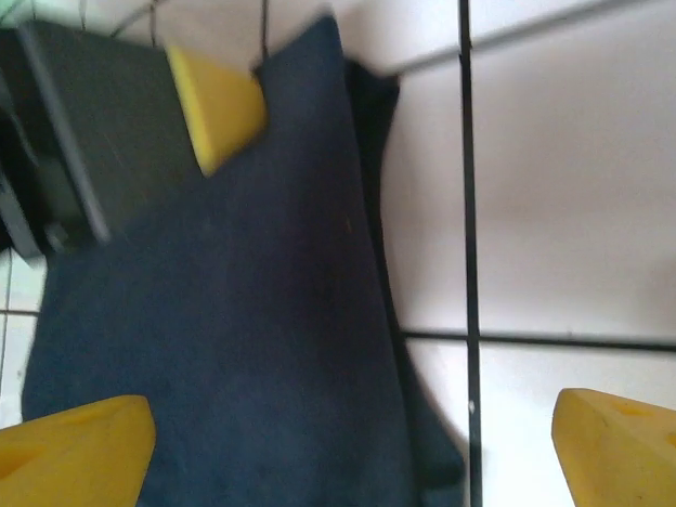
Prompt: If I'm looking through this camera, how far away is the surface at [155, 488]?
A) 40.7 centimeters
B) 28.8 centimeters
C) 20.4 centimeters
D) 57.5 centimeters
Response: C

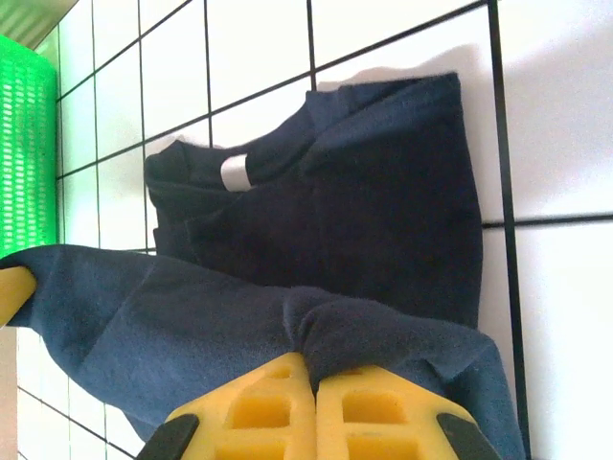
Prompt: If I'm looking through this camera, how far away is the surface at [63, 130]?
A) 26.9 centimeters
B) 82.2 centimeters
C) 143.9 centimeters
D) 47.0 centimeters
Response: D

